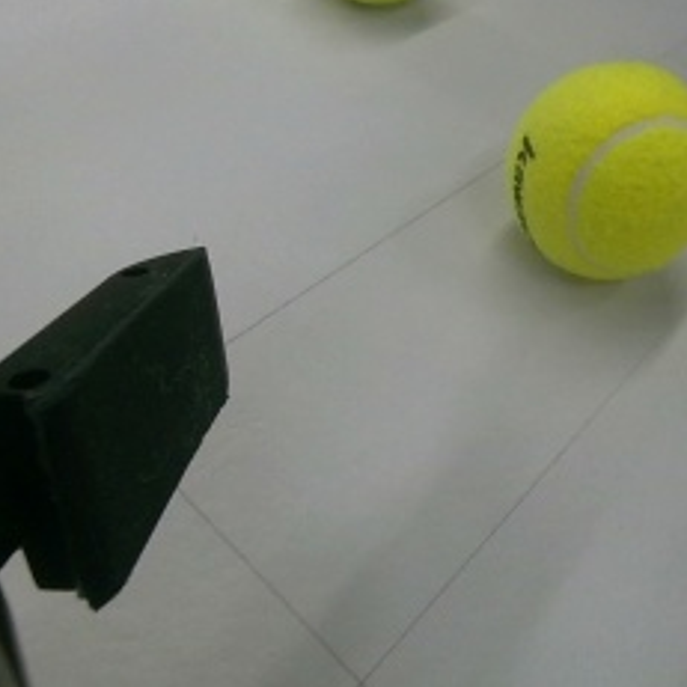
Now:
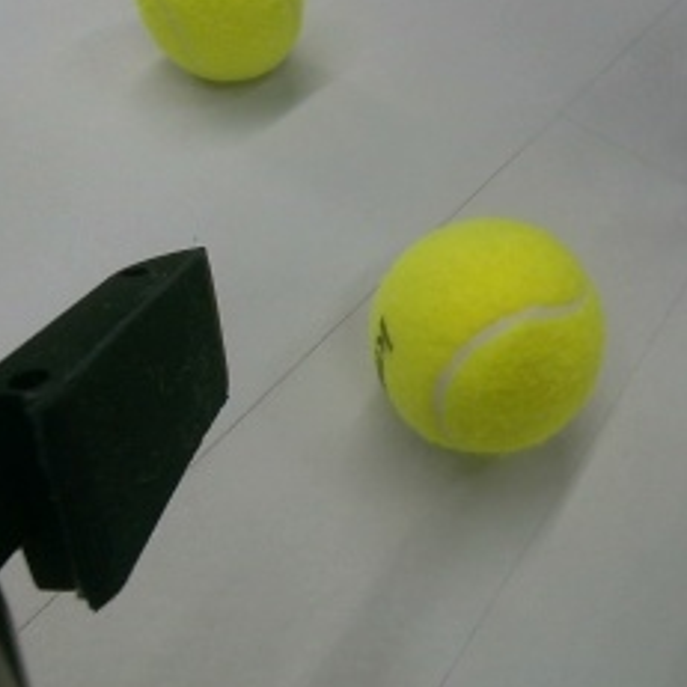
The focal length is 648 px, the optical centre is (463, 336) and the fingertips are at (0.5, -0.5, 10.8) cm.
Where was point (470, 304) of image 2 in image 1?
[612, 109]
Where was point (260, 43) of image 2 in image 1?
out of view
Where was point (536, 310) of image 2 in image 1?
[669, 120]
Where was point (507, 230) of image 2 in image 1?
[642, 65]
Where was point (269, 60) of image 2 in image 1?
out of view
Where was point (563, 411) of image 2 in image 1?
[684, 226]
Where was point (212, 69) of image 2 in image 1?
out of view
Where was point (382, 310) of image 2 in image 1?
[525, 129]
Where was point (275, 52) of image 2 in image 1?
out of view
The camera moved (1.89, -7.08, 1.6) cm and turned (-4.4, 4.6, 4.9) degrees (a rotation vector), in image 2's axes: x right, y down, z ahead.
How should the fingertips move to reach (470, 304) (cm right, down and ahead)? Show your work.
Same point in image 1: (612, 109)
Lens distortion: small
Corrected for the turn = (612, 109) rotated by (4.4, -4.6, -4.9) degrees = (540, 45)
Shift in y = 45 - 304 = -259 px
Pixels from centre = 45 - 336 = -291 px
Depth = (focal length · move down - pixels from centre · move ahead) / shift = (648 · (-7.08) - (-291) · 1.6) / (-259) = (-4587.84 - (-465.6)) / (-259) = -4122.24 / (-259) = 15.9 cm
Right of the camera = (x - centre x) · depth / focal length = (470 - 463) · 15.9 / 648 = 0.2 cm
Down from the camera = (y - centre y) · depth / focal length = (304 - 336) · 15.9 / 648 = -0.8 cm
From the fingertips = (right, down, depth) - fingertips = (0.2, -0.8, 15.9) - (0.5, -0.5, 10.8) = (-0.3, -0.3, 5.1) cm
Would the fingertips close on that exact spot? no
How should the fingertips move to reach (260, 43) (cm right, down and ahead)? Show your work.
Same point in image 1: out of view, so can't triangulate
Depth by eye ≈ 26.2 cm
Right of the camera ≈ -8.3 cm
Down from the camera ≈ -12.0 cm
From the fingertips = (right, down, depth) - fingertips = (-8.3, -12.0, 26.2) - (0.5, -0.5, 10.8) = (-8.8, -11.5, 15.4) cm
Would the fingertips close on that exact spot? no
